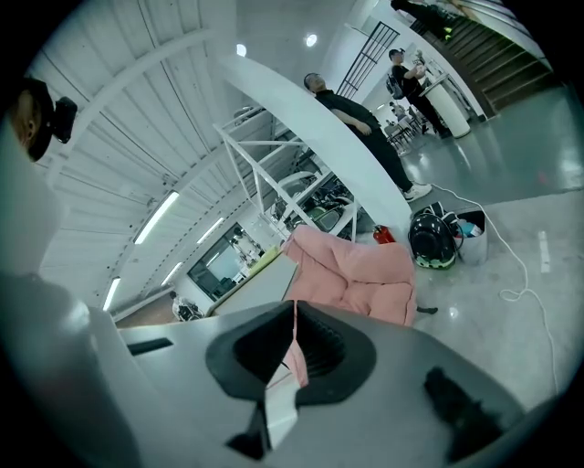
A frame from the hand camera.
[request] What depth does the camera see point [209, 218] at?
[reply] 4.184 meters
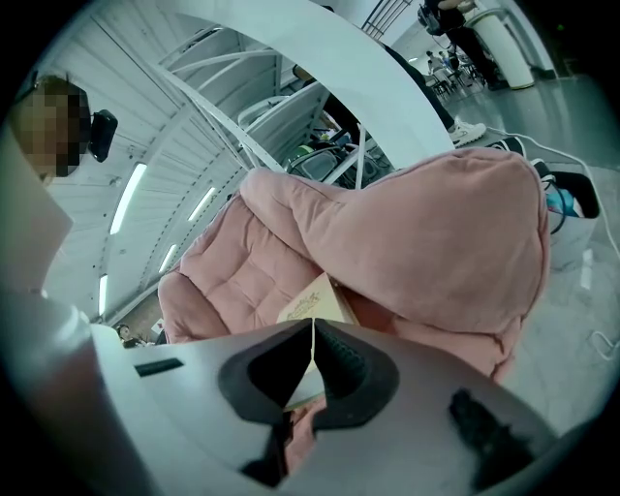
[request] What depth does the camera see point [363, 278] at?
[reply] 0.192 meters
